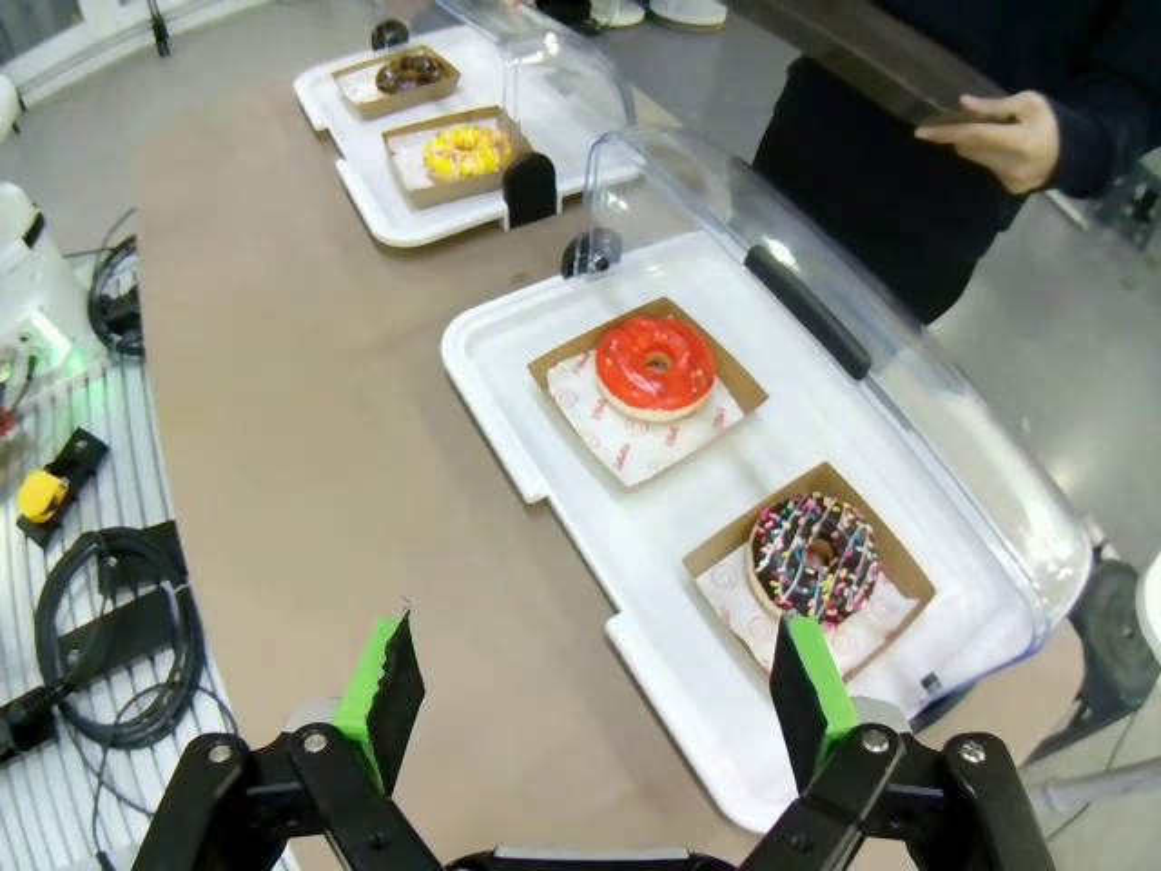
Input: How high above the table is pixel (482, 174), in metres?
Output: ~0.027 metres
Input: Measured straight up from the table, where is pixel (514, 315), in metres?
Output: ~0.022 metres
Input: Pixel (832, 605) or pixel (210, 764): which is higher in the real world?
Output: Pixel (210, 764)
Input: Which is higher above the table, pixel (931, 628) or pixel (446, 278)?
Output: Pixel (931, 628)
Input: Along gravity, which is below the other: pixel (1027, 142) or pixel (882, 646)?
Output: Pixel (882, 646)
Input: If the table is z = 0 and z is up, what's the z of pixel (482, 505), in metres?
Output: ~0.000 metres
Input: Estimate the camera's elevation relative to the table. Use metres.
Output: ~0.429 metres
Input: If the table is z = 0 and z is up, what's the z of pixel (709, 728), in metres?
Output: ~0.021 metres
